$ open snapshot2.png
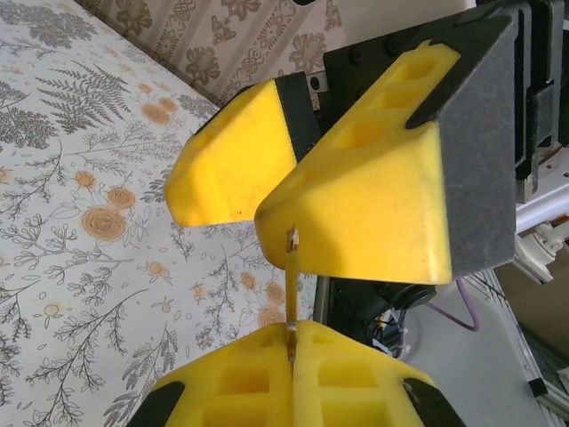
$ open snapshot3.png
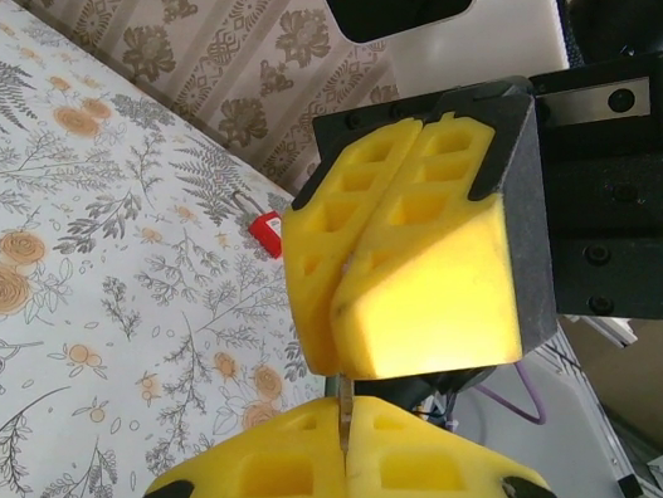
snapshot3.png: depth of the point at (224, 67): 0.615 m
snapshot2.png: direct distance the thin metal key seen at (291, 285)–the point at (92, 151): 0.382 m
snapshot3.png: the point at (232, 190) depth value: 0.557 m
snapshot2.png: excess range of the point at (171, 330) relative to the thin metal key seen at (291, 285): 0.234 m
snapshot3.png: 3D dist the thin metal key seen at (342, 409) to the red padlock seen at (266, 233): 0.441 m
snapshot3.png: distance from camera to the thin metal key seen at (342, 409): 0.085 m
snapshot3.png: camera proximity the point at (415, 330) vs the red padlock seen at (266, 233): The point at (415, 330)
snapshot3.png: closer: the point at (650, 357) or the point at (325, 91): The point at (325, 91)
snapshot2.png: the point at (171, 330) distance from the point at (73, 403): 0.089 m
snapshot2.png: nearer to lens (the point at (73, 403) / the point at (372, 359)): The point at (372, 359)
